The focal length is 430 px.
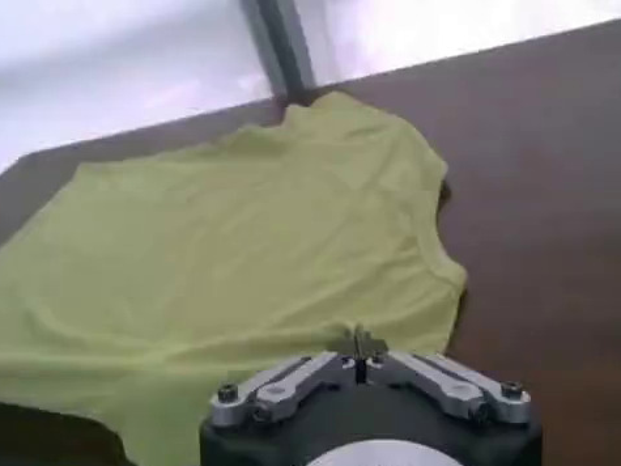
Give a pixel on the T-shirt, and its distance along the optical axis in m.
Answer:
(215, 257), 0.446 m

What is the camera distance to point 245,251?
435 millimetres

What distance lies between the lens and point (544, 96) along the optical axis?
52.4 cm

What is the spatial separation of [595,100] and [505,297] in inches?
13.10

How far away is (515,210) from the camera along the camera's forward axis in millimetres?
374

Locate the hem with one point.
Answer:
[358, 320]

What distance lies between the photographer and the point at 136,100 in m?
0.95

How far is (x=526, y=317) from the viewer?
0.28m

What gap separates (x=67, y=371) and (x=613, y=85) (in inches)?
25.53

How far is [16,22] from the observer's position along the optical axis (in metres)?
0.89

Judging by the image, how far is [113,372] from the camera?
33.1 cm

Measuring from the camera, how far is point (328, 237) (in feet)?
1.34

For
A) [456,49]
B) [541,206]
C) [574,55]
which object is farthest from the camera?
[456,49]

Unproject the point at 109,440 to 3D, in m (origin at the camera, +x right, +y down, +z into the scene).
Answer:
(-0.143, 0.147, 0.307)

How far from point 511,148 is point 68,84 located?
92.2cm

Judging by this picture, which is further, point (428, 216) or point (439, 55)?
point (439, 55)

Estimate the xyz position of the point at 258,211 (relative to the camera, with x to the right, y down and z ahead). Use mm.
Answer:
(-58, -24, 487)

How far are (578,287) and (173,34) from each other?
33.31 inches

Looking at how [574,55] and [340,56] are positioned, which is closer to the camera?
[574,55]
